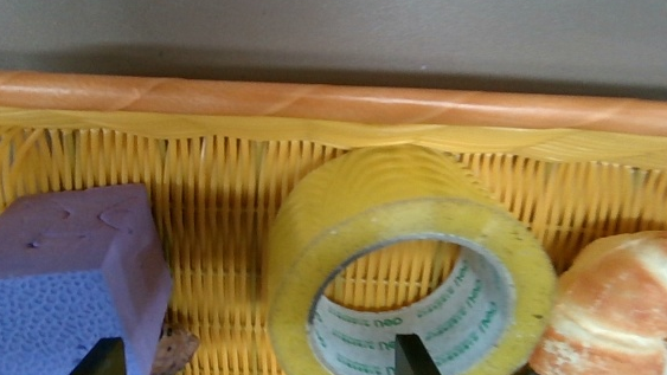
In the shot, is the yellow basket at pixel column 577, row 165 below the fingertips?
No.

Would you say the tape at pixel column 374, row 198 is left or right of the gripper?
Right, that's it.

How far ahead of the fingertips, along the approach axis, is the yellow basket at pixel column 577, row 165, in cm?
4.7 centimeters or so.

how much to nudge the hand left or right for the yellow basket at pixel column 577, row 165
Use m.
0.140 meters to the right, more or less.

